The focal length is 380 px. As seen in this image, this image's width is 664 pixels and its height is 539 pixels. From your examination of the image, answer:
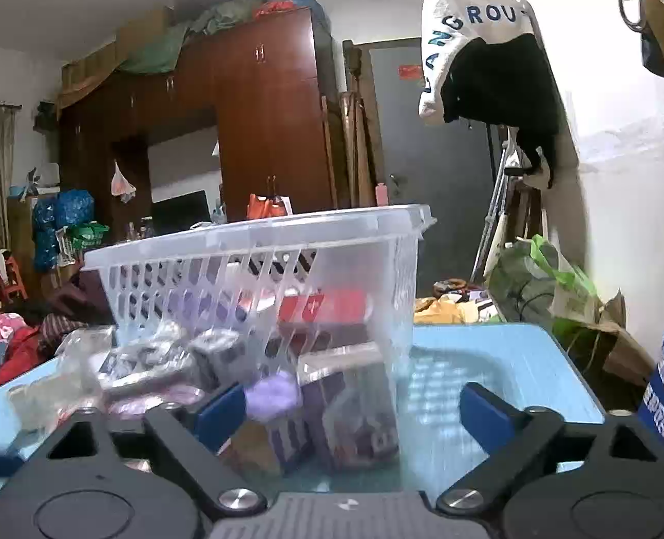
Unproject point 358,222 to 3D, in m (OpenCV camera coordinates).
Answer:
(0.013, -0.025, 0.197)

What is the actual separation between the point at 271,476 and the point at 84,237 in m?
3.224

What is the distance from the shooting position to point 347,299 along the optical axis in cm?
22.1

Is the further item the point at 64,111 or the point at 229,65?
the point at 64,111

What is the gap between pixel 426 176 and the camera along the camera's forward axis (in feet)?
8.493

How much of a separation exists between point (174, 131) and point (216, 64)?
761 mm

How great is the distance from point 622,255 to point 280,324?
2.980 feet

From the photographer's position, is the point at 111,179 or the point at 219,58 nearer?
the point at 219,58

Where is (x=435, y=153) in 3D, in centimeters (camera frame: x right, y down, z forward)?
(71.7, -82.6, 254.3)

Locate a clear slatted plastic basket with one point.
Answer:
(256, 240)

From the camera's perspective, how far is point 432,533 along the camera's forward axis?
47 mm

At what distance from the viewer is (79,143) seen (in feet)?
9.465

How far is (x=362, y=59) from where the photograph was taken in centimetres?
268.6

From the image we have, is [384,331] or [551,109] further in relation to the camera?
[551,109]

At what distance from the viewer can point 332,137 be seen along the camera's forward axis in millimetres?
2466

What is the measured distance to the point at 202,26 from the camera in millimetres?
2406

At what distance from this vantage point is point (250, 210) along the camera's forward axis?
2.526 meters

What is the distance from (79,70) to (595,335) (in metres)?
4.253

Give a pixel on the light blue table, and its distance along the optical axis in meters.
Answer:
[513, 358], 0.291 meters
